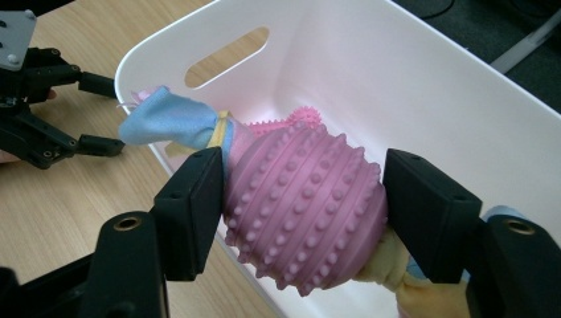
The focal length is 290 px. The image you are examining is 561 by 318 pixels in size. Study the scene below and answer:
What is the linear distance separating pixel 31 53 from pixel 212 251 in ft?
0.813

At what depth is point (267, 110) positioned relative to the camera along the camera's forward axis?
319mm

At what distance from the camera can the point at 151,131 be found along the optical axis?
11.1 cm

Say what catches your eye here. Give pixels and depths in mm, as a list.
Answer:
- pink knobbly rubber ball (304,204): 85 mm

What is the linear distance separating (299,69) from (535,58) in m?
1.569

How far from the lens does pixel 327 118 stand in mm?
316

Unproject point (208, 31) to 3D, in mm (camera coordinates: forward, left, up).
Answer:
(199, 50, 88)

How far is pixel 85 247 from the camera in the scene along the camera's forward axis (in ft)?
0.862

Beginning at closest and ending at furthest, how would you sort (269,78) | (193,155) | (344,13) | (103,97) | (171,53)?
(193,155), (171,53), (344,13), (269,78), (103,97)

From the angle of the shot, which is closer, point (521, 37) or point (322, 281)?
point (322, 281)

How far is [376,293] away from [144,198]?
23.4 cm

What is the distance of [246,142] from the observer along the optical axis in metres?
0.111

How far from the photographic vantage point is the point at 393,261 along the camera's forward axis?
0.094 m

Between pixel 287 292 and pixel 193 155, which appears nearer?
pixel 193 155

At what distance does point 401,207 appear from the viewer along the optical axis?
88mm

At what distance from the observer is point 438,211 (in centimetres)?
7.2

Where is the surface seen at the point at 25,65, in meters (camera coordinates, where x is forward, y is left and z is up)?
(0.261, 0.232, 0.085)
